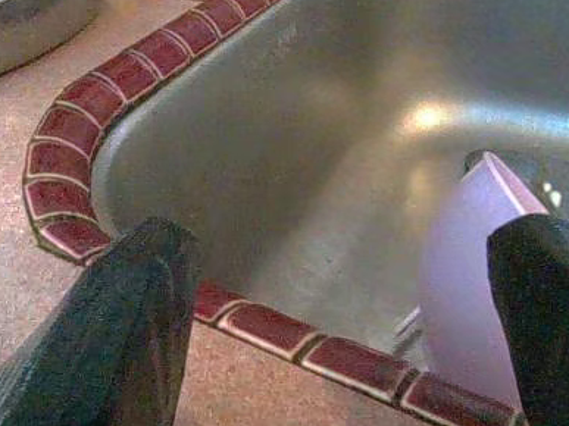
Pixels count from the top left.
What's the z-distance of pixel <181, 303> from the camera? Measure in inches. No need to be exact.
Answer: 4 inches.
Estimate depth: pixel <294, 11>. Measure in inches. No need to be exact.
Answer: 12 inches.
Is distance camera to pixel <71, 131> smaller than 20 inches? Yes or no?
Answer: Yes.
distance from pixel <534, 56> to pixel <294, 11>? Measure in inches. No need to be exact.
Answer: 7 inches.
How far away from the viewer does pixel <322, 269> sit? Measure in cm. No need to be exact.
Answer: 33 centimetres.
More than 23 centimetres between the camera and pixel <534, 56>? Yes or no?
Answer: Yes.
